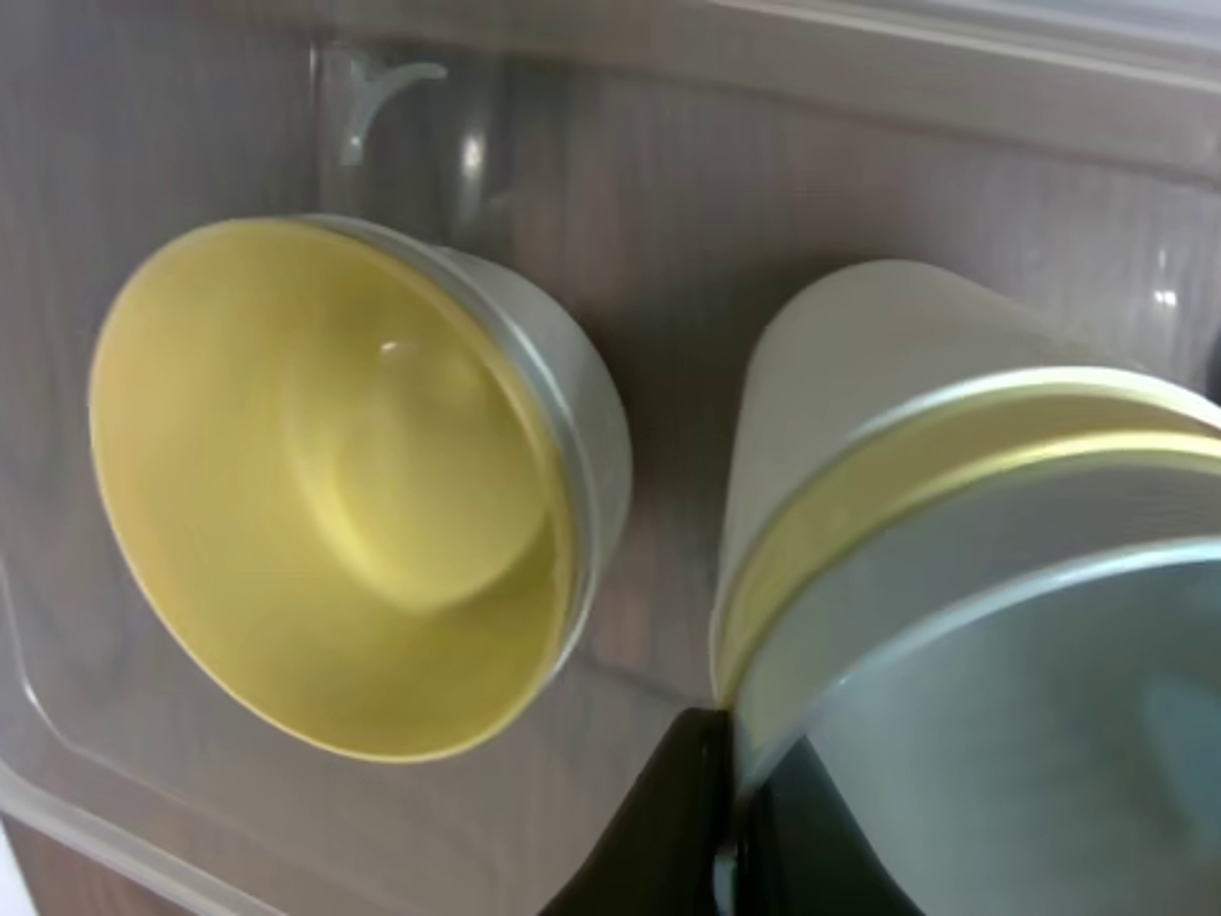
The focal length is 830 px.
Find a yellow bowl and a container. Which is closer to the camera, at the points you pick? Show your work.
Yellow bowl: pixel (329, 471), depth ~ 22.5 cm
Container: pixel (675, 153), depth ~ 19.0 cm
Comparison: 19.0 < 22.5
Closer to the camera: container
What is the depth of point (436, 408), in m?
0.22
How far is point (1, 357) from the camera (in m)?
0.29
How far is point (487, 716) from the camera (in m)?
0.18
